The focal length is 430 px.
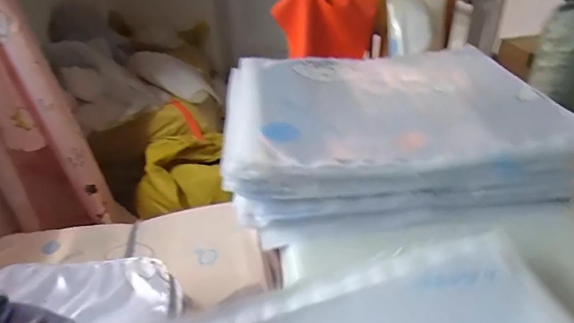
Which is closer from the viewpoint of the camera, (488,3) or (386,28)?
(386,28)

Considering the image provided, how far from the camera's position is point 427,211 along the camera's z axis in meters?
0.558

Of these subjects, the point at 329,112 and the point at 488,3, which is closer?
the point at 329,112

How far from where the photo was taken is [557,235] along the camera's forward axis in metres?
0.543

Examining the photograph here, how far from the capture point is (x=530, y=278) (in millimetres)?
434

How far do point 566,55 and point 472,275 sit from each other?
1796mm

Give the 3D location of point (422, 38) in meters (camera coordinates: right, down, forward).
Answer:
(0.319, -0.291, 0.995)

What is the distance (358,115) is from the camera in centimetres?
66.6

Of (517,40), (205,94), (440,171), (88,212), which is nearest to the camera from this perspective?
(440,171)

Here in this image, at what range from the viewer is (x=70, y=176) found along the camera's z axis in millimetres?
1346

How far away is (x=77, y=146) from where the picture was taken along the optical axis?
52.88 inches

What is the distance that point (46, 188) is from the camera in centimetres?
133.7

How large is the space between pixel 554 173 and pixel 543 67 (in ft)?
5.463

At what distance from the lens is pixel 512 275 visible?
17.39 inches

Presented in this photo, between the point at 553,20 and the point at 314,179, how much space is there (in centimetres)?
191.7

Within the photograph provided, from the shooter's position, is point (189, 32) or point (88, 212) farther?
point (189, 32)

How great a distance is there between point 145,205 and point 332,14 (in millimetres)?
962

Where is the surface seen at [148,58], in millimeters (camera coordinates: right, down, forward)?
(-542, -404, 1680)

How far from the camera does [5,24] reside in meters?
1.044

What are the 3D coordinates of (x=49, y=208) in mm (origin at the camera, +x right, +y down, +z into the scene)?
(-747, 148, 1372)

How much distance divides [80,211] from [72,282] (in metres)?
0.629

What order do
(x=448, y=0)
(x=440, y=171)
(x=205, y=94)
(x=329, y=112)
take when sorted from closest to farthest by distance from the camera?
(x=440, y=171)
(x=329, y=112)
(x=448, y=0)
(x=205, y=94)

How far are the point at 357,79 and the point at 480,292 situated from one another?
0.433m
